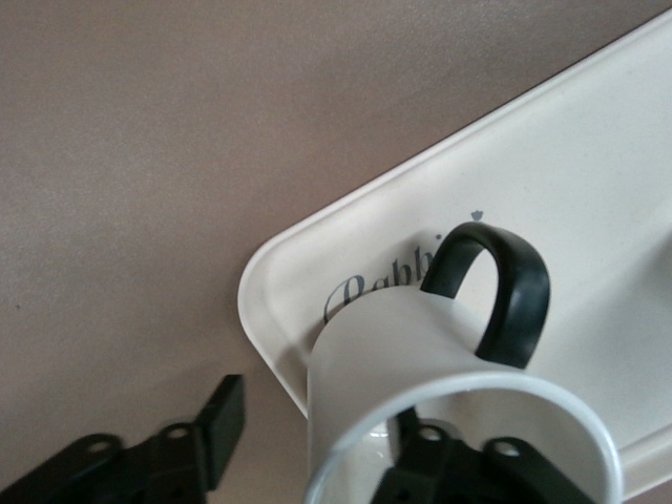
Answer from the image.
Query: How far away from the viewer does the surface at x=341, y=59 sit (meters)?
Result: about 0.162 meters
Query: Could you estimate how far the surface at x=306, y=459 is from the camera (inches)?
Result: about 8.4 inches
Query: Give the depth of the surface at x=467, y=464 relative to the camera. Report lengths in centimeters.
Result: about 10.8 centimeters
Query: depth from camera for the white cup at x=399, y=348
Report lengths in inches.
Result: about 4.9 inches
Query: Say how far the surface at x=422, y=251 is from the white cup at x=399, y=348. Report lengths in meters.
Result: about 0.067 meters
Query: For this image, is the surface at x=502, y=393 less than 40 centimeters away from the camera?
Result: yes
